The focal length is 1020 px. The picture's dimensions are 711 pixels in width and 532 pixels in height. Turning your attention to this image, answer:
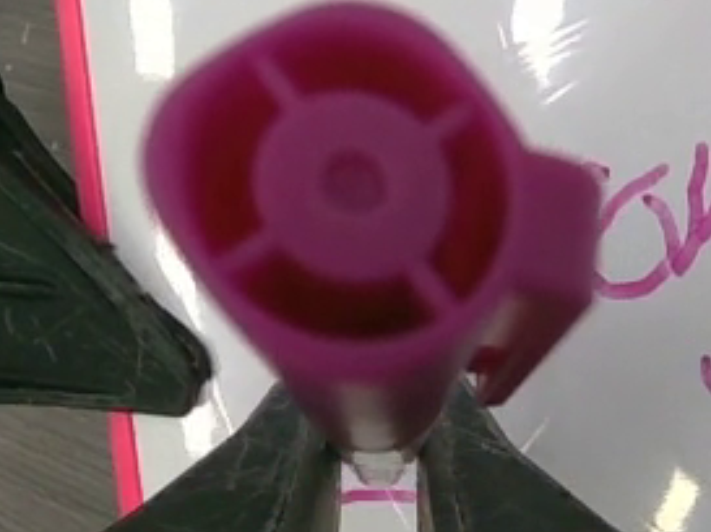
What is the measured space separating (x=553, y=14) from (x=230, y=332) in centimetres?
9.1

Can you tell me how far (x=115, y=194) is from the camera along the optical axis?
0.215 meters

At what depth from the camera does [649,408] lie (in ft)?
0.605

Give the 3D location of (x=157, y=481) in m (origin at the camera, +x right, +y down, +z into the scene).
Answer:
(-0.043, 0.047, 0.224)

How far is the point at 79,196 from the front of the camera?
8.64 inches

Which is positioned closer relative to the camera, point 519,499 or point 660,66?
point 519,499

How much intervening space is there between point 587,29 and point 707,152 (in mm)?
30

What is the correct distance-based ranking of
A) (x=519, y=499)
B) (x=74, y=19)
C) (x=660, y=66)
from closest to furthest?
1. (x=519, y=499)
2. (x=660, y=66)
3. (x=74, y=19)

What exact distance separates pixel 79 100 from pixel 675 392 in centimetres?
13.4

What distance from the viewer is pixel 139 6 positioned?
0.209 m

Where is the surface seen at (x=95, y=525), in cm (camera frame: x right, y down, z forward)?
(-8.9, 8.9, 35.2)

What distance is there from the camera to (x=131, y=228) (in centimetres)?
21.5

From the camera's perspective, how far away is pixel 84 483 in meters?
0.360

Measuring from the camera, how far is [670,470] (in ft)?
0.607

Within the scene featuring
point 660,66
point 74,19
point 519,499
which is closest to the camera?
point 519,499

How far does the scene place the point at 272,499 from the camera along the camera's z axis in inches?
3.62

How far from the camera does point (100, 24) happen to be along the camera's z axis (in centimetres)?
21.3

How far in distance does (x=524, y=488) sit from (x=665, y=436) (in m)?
0.099

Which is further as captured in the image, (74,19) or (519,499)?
(74,19)

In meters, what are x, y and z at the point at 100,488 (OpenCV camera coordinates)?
(-0.088, 0.077, 0.357)
